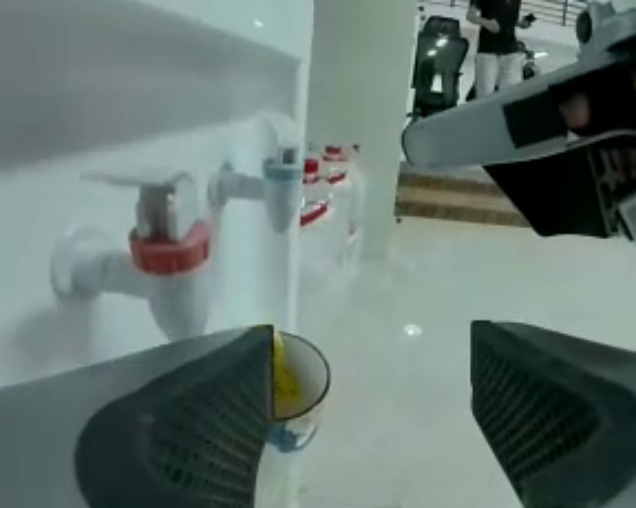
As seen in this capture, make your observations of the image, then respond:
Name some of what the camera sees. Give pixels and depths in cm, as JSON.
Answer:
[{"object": "red tap", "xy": [168, 252], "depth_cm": 9.9}]

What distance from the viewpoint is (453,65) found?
2524mm

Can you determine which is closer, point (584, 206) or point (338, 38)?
point (584, 206)

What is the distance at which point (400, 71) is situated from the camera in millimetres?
1163

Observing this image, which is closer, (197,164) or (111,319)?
(111,319)

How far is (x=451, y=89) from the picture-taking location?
263.4 cm

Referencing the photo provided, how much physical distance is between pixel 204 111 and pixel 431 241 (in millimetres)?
1828

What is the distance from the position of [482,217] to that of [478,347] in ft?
7.516

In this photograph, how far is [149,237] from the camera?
3.94 inches

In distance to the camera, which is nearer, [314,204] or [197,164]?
[197,164]

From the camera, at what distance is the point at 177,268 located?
0.103m

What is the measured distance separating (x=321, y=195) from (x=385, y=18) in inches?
31.55

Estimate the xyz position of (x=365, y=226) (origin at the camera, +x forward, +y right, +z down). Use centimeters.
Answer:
(148.6, 21.0, -12.0)

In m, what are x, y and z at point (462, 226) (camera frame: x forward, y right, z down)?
(2.068, 0.946, -0.156)

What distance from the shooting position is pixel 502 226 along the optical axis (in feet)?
6.793

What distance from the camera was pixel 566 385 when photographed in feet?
0.184

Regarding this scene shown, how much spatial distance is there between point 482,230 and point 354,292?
112.8 cm

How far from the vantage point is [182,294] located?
0.109 meters
